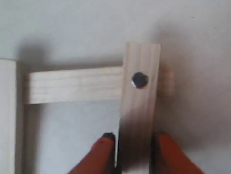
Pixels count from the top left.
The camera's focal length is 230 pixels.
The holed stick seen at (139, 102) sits 27 mm from the gripper's fingertips.
